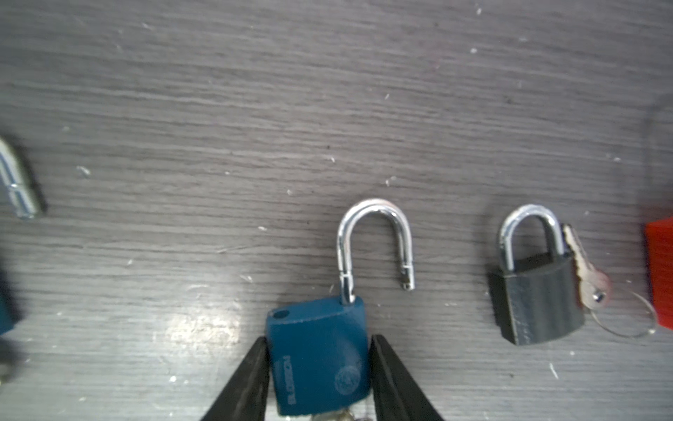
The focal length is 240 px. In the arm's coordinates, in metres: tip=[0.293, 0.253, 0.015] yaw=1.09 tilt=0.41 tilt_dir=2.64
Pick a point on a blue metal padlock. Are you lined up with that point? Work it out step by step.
Blue metal padlock: pixel (313, 325)
Going straight down, the gripper lands at: (318, 347)
Gap right in the picture ≈ -0.002 m
Gap up in the picture ≈ 0.013 m
Picture right, in the arm's axes = (cos(yaw), sin(yaw)) = (cos(1.09), sin(1.09)) = (0.462, 0.887)
Picture up, in the arm's axes = (-sin(yaw), cos(yaw)) = (-0.887, 0.462)
Move = gap right · picture right + gap up · picture up = -0.002 · (0.462, 0.887) + 0.013 · (-0.887, 0.462) = (-0.012, 0.004) m
Goal = tip + move = (0.293, 0.253) + (-0.012, 0.004) = (0.281, 0.257) m
Length of the move = √((-0.012)² + 0.004²) = 0.013 m
Lined up (within 0.02 m)? 0.013 < 0.02, so yes
